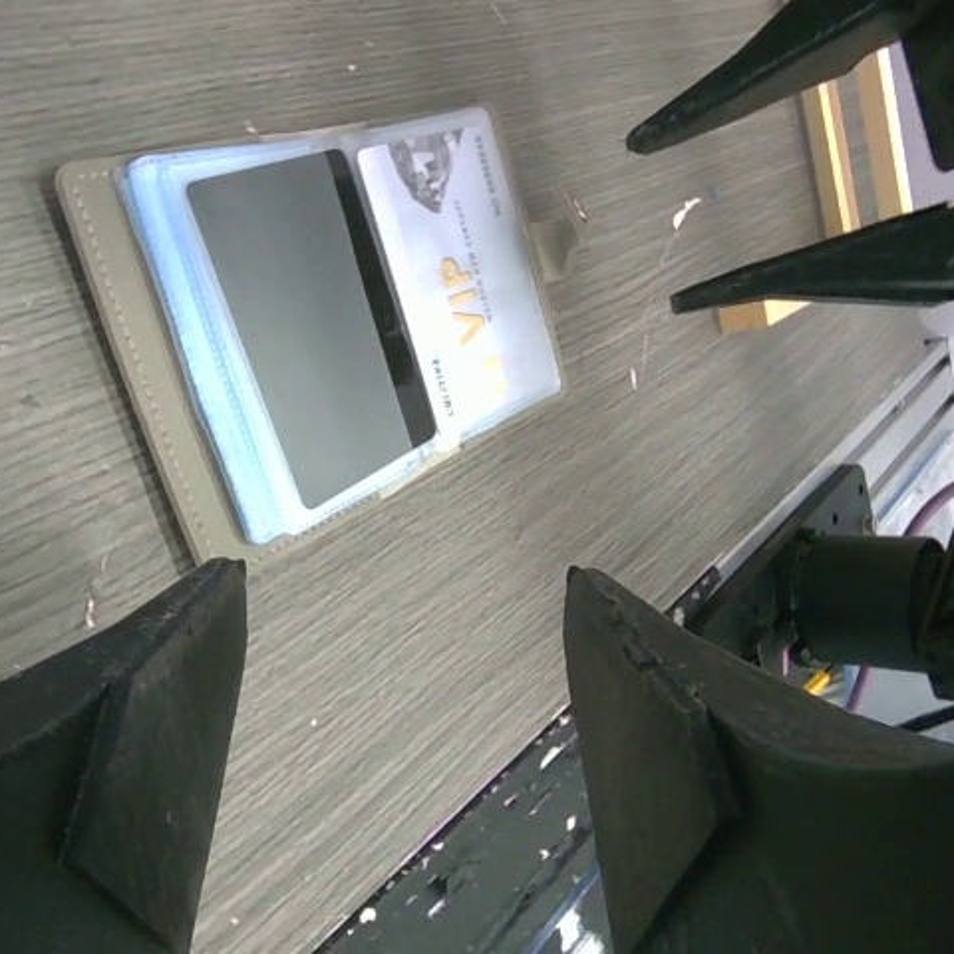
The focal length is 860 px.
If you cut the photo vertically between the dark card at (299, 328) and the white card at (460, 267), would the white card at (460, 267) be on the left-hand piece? No
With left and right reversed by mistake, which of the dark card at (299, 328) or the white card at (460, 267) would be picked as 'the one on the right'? The dark card
